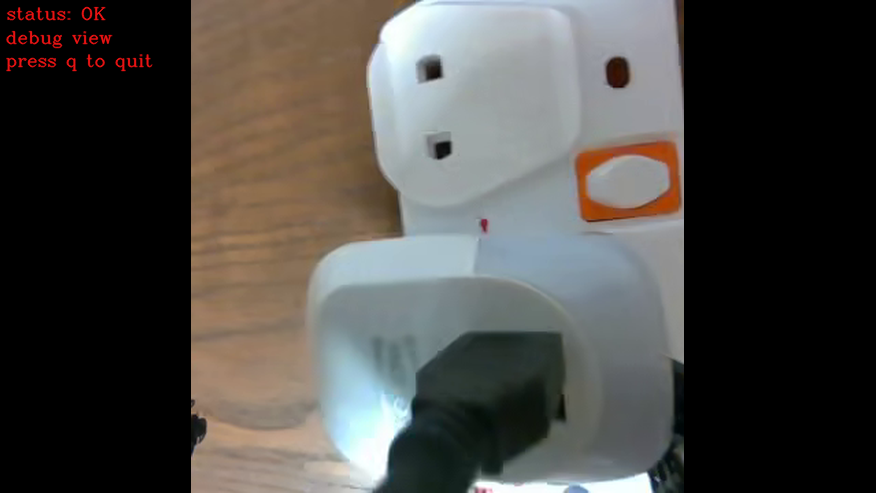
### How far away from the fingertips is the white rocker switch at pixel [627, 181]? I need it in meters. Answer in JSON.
{"result_m": 0.070}

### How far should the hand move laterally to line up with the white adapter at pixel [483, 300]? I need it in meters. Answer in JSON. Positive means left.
{"left_m": -0.016}

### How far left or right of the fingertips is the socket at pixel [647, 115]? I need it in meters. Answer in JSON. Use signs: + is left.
{"left_m": -0.054}

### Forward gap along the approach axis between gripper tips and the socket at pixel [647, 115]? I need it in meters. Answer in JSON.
{"result_m": 0.024}

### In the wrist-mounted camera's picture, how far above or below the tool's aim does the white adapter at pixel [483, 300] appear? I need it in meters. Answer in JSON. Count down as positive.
{"down_m": -0.032}

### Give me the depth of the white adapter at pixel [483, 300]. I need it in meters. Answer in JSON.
{"result_m": 0.074}

